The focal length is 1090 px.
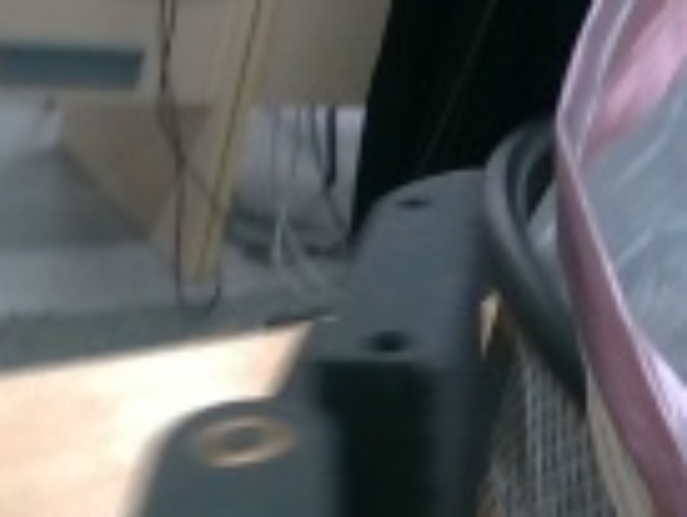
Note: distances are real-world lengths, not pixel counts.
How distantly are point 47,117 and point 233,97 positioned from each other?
0.752 m

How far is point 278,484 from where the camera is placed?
7.1cm

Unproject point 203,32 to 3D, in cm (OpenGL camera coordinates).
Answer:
(-20.6, 34.6, -171.9)

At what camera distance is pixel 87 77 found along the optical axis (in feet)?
5.495

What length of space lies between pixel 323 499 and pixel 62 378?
1.780 ft

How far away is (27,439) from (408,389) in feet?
1.616

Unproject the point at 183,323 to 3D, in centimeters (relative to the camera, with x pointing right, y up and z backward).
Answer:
(-24.3, -10.1, -181.4)

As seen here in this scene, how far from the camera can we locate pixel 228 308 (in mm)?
1881

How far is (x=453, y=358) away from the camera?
0.265 ft

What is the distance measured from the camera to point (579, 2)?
1.551 metres

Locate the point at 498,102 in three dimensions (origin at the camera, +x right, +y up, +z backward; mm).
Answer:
(235, 233, -1616)

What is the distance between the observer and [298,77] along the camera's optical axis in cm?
184.3

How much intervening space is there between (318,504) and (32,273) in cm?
184.9

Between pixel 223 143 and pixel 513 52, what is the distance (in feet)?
1.687

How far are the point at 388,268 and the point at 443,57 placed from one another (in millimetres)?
1548

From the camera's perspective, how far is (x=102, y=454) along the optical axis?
0.545 m

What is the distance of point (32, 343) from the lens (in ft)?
5.530

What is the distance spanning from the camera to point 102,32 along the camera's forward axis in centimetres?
164.5
